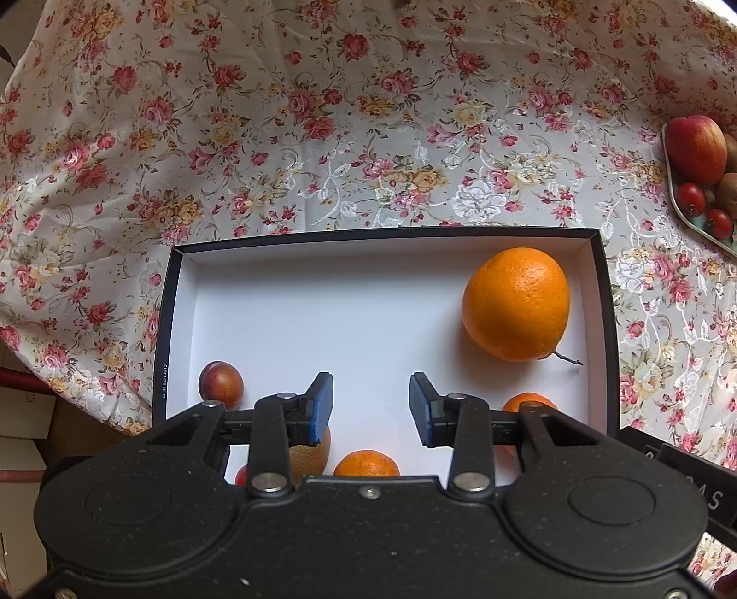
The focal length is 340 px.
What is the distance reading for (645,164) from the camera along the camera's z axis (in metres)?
0.242

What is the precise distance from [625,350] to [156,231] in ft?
1.384

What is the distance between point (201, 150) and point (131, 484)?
1.021 feet

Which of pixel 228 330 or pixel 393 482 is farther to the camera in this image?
pixel 228 330

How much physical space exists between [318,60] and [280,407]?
0.951ft

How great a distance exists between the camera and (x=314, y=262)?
0.257 meters

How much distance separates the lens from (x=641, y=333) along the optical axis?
20.6cm

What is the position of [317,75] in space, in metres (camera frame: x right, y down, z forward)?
(-0.049, -0.202, 0.259)

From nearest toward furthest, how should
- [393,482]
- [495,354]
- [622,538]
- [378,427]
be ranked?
[622,538], [393,482], [495,354], [378,427]

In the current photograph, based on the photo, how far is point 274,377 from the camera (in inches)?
9.48

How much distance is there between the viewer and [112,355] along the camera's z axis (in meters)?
0.279

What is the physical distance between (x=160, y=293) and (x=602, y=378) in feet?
1.222

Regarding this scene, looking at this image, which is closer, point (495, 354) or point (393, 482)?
point (393, 482)

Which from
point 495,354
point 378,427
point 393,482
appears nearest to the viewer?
point 393,482

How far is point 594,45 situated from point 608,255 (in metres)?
0.225

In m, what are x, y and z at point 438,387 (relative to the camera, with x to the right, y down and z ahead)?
(0.044, 0.058, 0.221)

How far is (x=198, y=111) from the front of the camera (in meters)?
0.250

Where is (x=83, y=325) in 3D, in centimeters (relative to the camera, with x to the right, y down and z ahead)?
(-27.3, 2.4, 23.9)

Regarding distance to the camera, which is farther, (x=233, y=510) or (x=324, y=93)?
(x=324, y=93)

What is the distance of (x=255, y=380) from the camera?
24.3cm

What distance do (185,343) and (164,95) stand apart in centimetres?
21.9

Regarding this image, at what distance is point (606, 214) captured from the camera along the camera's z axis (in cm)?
23.7

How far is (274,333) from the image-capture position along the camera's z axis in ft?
0.818
